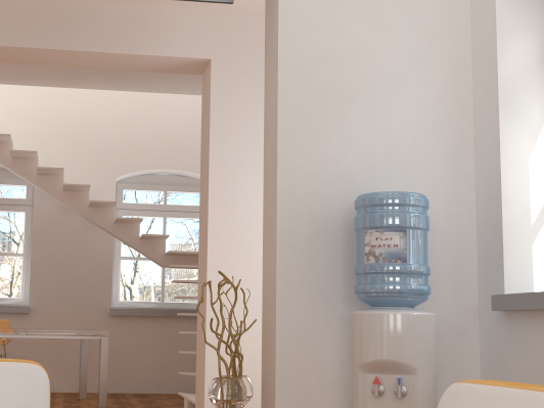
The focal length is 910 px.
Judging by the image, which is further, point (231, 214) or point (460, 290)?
point (231, 214)

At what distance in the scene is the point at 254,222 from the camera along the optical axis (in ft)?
24.1

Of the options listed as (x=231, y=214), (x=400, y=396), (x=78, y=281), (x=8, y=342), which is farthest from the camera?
(x=78, y=281)

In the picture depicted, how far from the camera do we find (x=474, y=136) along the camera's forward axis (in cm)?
516

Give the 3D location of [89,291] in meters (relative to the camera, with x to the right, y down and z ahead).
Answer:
(-2.20, 1.06, 10.84)

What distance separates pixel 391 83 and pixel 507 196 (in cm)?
89

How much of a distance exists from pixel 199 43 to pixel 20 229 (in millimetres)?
6363

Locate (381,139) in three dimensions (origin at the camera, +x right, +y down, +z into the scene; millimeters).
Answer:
(600, -355, 5050)

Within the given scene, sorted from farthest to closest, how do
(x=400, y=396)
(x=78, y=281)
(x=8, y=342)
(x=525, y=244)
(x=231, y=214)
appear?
(x=78, y=281)
(x=8, y=342)
(x=231, y=214)
(x=525, y=244)
(x=400, y=396)

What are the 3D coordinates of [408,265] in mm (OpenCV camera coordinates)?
(663, 299, 4520)

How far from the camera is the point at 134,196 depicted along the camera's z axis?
1321 centimetres

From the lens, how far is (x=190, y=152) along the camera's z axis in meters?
11.3

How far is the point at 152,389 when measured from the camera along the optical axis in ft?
35.6

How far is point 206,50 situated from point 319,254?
3.09 metres

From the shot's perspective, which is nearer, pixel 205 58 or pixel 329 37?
pixel 329 37

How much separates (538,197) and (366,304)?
1049 millimetres

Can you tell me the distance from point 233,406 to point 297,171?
1283 millimetres

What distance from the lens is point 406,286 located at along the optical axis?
4.50 meters

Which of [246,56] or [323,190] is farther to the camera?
[246,56]

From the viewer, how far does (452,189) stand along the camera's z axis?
510cm

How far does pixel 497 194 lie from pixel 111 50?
144 inches

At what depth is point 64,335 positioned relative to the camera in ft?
28.8

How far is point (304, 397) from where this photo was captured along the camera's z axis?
4768 mm
